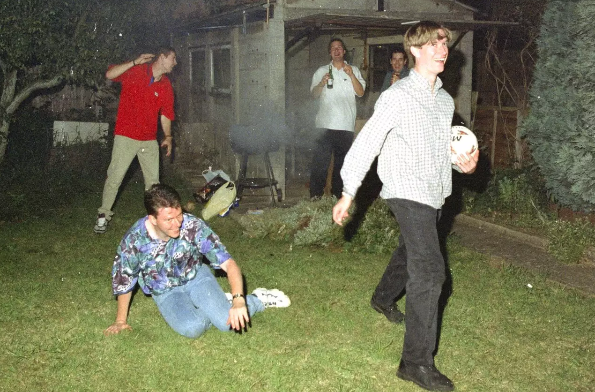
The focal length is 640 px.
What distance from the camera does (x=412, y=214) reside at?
3915mm

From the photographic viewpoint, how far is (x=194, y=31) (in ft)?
42.9

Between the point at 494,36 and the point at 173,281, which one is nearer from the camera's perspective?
the point at 173,281

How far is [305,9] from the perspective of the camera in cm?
898

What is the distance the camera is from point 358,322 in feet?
16.4

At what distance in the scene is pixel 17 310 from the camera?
521 cm

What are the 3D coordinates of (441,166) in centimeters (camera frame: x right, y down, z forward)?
(89, -18, 402)

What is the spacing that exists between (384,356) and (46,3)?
718 cm

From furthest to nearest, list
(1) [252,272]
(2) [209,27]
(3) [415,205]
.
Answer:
(2) [209,27] → (1) [252,272] → (3) [415,205]

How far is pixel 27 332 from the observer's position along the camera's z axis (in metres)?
4.79

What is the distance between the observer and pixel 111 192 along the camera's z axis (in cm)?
762

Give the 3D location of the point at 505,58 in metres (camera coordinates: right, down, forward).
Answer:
(4.19, -2.76, 12.93)

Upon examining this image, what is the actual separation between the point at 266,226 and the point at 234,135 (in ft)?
7.68

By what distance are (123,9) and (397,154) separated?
7.37m

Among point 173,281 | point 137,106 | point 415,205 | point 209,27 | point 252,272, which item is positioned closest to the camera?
point 415,205

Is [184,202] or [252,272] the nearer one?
[252,272]

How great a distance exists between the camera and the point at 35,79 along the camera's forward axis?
10459 millimetres

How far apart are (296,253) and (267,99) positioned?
3.40 m

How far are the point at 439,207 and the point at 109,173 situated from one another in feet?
15.5

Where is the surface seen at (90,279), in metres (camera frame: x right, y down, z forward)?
(-1.91, 0.77, 5.96)

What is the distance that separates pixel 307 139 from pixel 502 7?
4296 mm

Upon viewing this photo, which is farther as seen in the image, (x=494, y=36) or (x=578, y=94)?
(x=494, y=36)

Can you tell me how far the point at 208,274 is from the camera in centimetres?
491
